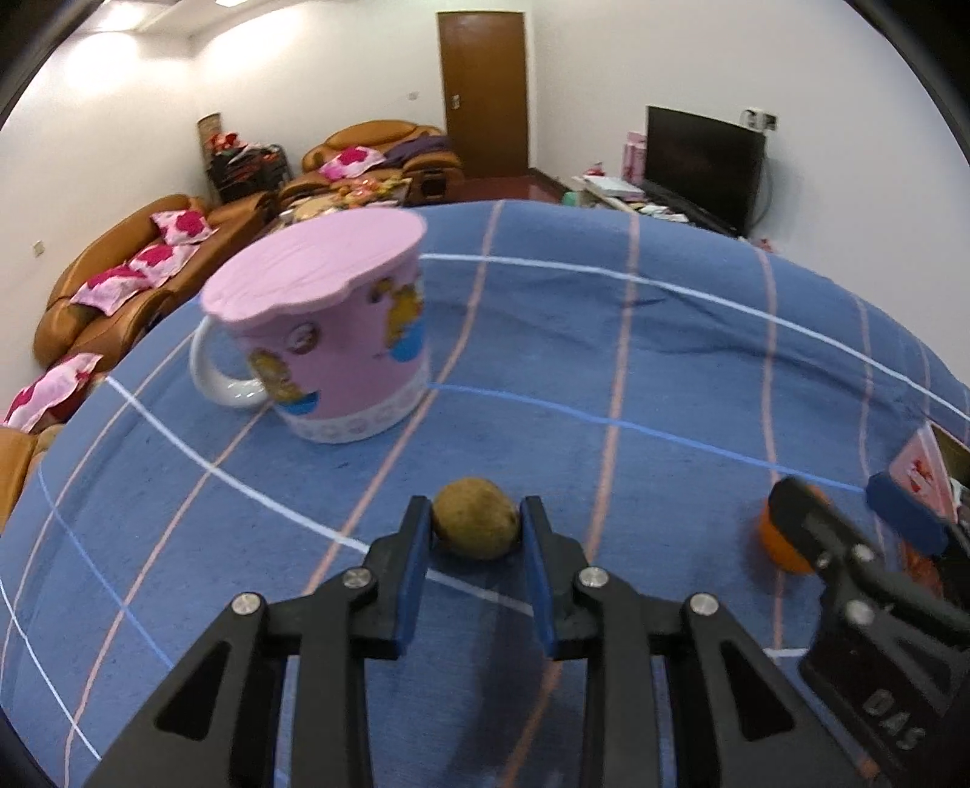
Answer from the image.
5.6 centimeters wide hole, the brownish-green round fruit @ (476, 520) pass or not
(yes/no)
yes

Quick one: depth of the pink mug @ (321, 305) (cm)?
about 10.8 centimeters

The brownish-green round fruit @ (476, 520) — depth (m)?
about 0.107 meters

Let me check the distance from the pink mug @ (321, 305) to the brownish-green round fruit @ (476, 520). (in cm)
about 8.3 centimeters

